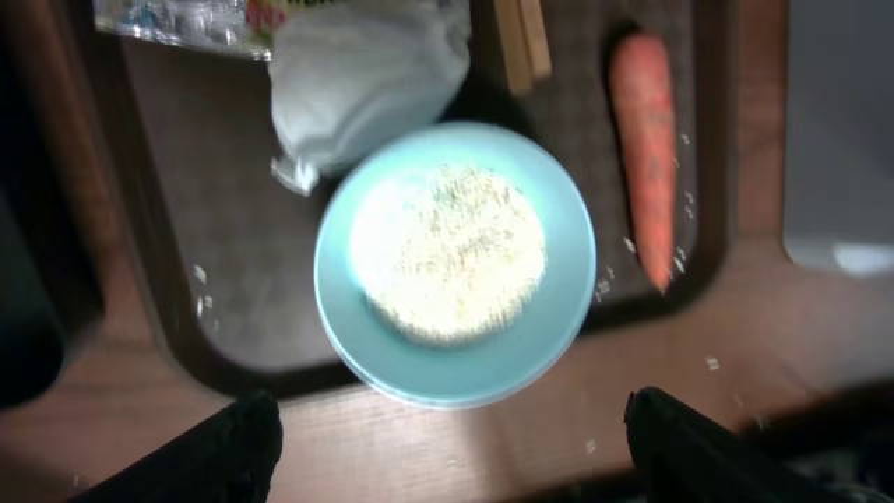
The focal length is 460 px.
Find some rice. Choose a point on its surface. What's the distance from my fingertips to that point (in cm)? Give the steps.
Where the fingertips would meet: at (446, 413), depth ≈ 9.5 cm
Rice: at (464, 267), depth ≈ 22.1 cm
Ahead = object depth - fingertip depth = 22.1 - 9.5 = 12.6 cm
Right of the fingertips ≈ 0.8 cm
Down from the fingertips ≈ -2.6 cm
Distance = √(ahead² + right² + down²) = √(12.6² + 0.8² + (-2.6)²) = 12.9 cm
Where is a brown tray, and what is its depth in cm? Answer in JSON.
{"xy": [221, 225], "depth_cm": 21.0}
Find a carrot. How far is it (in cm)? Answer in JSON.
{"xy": [640, 85], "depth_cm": 21.2}
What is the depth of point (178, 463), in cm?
6.4
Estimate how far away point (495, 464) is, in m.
0.271
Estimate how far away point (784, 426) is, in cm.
31.3
